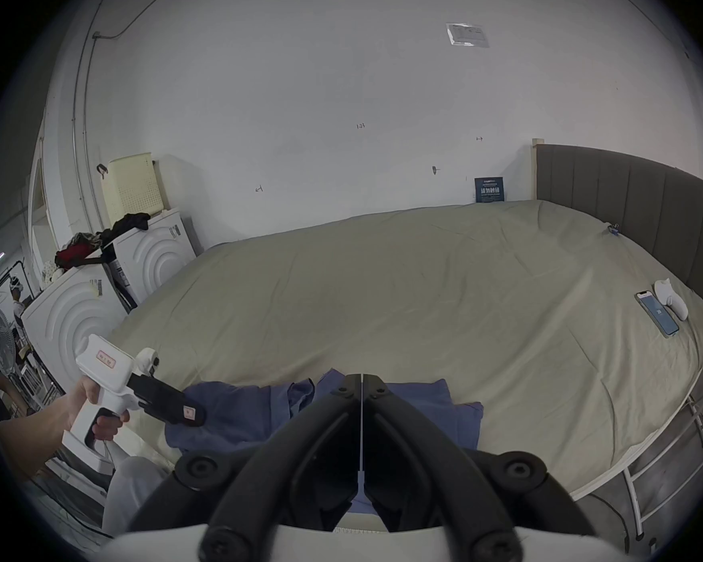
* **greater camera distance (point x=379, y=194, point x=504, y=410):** point x=379, y=194
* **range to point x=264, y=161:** 1116 mm
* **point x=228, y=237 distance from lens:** 1389 mm
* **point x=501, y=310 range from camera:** 351 mm
